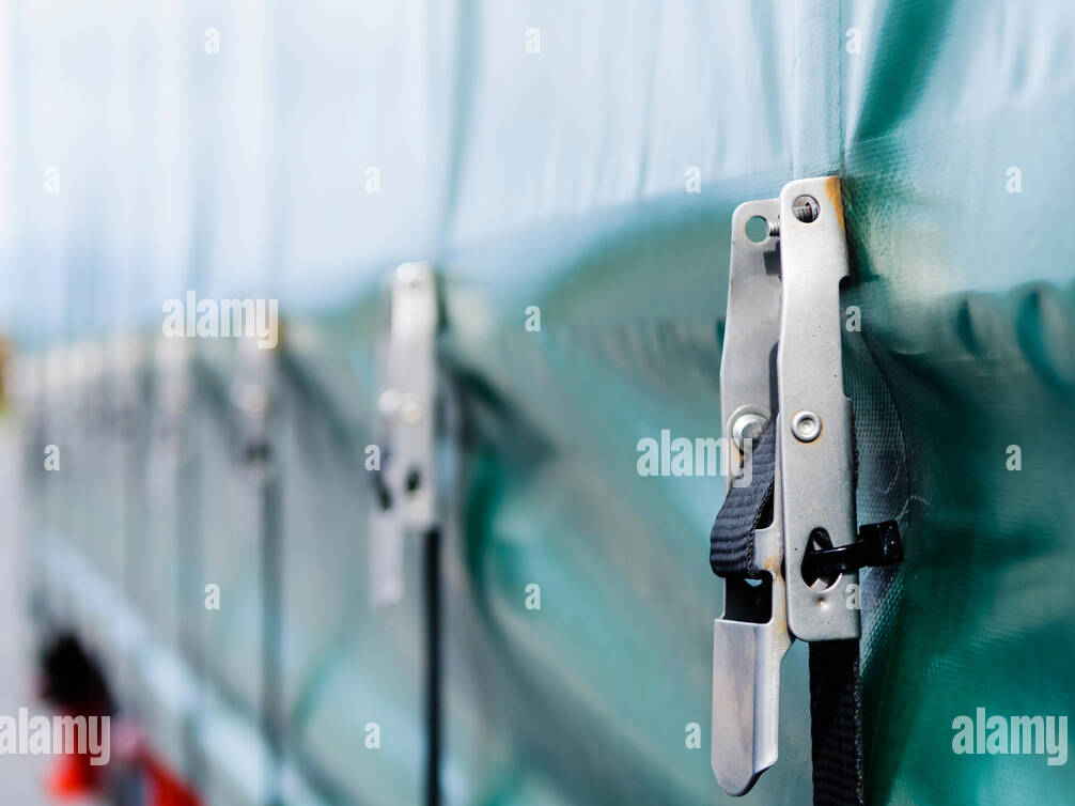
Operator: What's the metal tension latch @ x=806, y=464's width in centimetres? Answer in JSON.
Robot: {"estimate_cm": 3.6}
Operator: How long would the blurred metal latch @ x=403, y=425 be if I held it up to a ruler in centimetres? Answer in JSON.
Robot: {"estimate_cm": 14.9}
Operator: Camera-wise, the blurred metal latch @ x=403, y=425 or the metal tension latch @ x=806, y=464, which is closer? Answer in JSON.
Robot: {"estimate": "metal tension latch"}
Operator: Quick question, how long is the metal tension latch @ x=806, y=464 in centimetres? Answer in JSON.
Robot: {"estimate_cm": 18.3}
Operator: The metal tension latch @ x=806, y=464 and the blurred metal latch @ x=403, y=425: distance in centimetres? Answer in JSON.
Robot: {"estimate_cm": 29.5}
